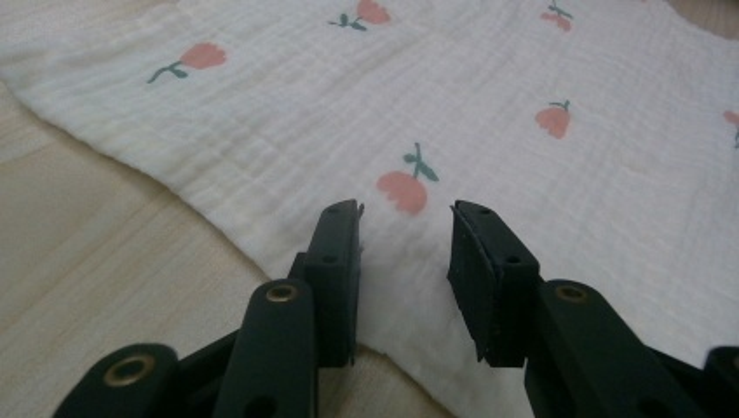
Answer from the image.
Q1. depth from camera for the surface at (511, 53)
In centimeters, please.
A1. 18.5 cm

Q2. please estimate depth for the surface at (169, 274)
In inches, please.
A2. 4.1 in

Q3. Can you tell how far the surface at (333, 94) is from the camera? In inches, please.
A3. 5.9 in

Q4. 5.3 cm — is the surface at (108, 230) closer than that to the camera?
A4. nope

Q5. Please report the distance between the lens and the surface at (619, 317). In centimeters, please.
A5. 6.0 cm

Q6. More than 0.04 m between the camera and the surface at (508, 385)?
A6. yep

